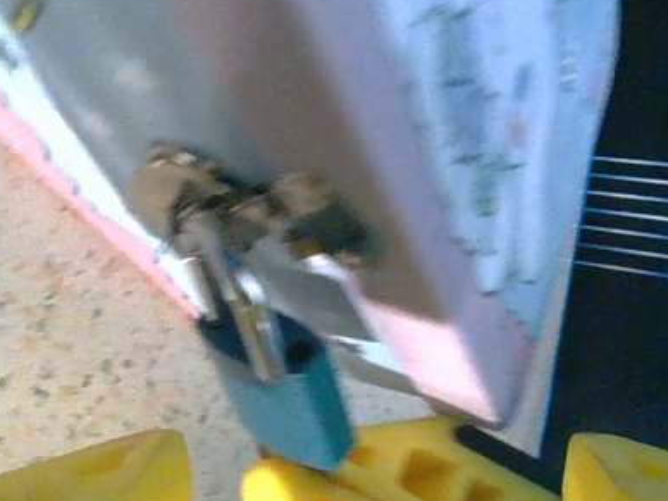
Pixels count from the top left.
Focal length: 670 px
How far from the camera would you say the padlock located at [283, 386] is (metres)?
0.103 m
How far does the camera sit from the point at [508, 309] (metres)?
0.130 m
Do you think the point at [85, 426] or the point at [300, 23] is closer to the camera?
the point at [300, 23]
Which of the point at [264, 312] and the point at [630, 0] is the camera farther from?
the point at [630, 0]
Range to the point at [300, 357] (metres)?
0.102 m
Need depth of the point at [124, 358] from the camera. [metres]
0.147 m
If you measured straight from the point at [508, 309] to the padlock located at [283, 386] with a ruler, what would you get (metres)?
0.051 m
